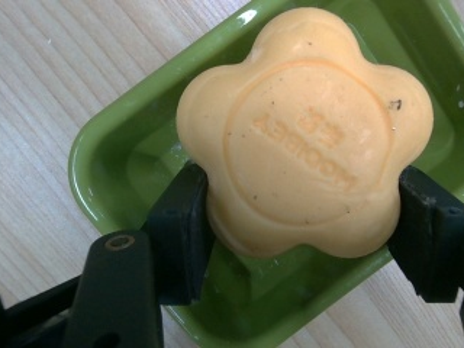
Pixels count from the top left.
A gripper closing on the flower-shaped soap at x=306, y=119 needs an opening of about 5.9 cm.
